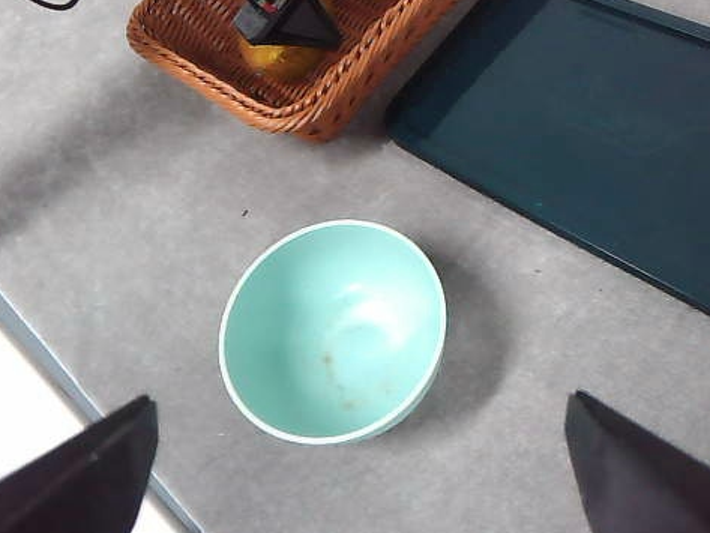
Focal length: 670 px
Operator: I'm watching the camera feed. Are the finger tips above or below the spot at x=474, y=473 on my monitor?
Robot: Above.
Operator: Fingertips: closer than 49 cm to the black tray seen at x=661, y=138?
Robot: Yes.
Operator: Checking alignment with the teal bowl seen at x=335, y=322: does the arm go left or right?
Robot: left
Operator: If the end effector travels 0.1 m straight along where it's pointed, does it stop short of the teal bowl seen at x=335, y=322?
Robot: Yes.
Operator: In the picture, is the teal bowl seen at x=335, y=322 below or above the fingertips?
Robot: Above.
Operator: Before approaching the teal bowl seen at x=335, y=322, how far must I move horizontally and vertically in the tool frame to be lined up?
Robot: 1.6 cm left, 11.0 cm down.
